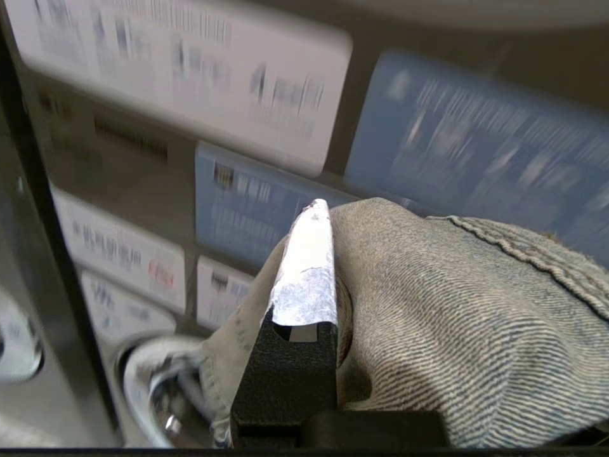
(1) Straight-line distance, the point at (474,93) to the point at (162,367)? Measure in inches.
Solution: 22.9 inches
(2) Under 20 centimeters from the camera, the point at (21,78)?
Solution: no
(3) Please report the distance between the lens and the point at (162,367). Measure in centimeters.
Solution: 63.0 centimeters
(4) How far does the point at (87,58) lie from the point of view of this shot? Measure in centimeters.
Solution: 32.4 centimeters
